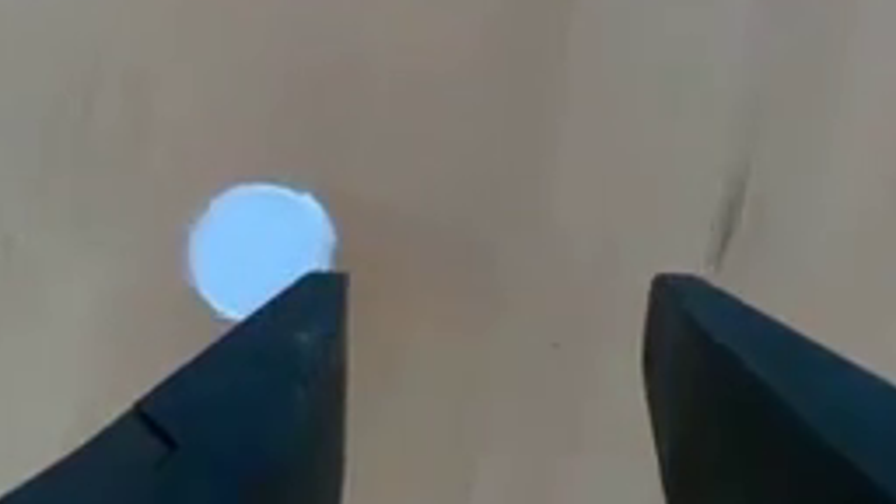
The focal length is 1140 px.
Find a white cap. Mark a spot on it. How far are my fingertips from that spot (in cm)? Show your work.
Where the fingertips would meet: at (491, 340), depth ≈ 11.0 cm
White cap: at (264, 239), depth ≈ 21.0 cm
Ahead = object depth − fingertip depth = 21.0 − 11.0 = 10.0 cm
Right of the fingertips ≈ -3.3 cm
Down from the fingertips ≈ -0.1 cm
Straight-line distance = √(ahead² + right² + down²) = √(10.0² + (-3.3)² + (-0.1)²) = 10.5 cm
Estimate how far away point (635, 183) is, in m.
0.280
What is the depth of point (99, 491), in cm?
6.4
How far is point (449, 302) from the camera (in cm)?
27.5
